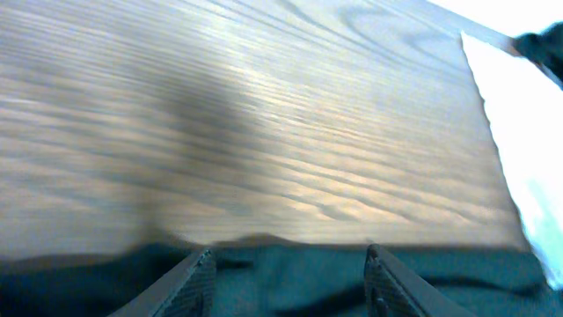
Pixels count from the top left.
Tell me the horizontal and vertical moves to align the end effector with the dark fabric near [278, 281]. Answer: Left by 0.1 in / down by 3.9 in.
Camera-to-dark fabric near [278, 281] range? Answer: 8.2 in.
